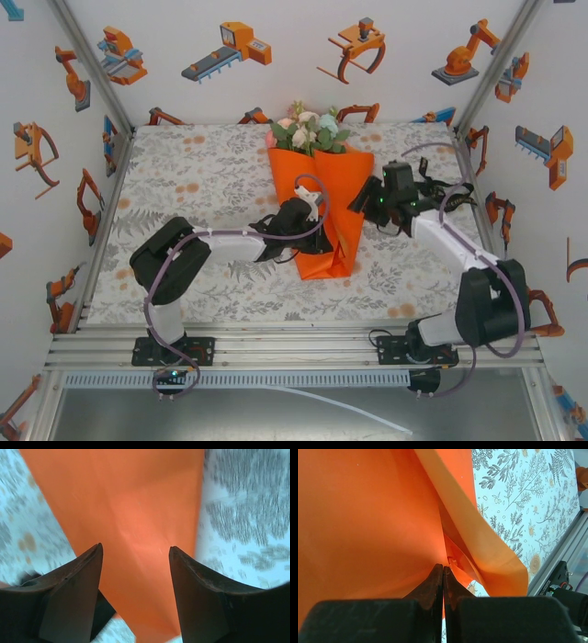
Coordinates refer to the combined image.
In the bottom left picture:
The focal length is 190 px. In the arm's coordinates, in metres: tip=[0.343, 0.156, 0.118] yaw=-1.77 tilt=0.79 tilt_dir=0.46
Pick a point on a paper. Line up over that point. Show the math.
Paper: at (127, 481)
Going straight down, the gripper lands at: (180, 522)
Error right in the image ≈ -0.069 m
Error up in the image ≈ 0.045 m
Image right, in the arm's axes = (cos(yaw), sin(yaw)) = (cos(-1.77), sin(-1.77)) = (-0.198, -0.980)
Image up, in the arm's axes = (-sin(yaw), cos(yaw)) = (0.980, -0.198)
Move = error right · image right + error up · image up = -0.069 · (-0.198, -0.980) + 0.045 · (0.980, -0.198) = (0.058, 0.059) m
New position = tip + move = (0.343, 0.156) + (0.058, 0.059) = (0.401, 0.215) m
Length of the move = √(0.058² + 0.059²) = 0.083 m
Lined up before the move (within 0.02 m)? 0.083 ≥ 0.02, so no
